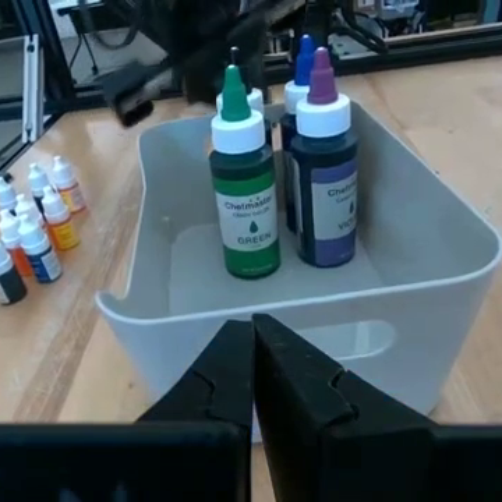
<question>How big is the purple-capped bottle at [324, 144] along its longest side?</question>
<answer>117 millimetres</answer>
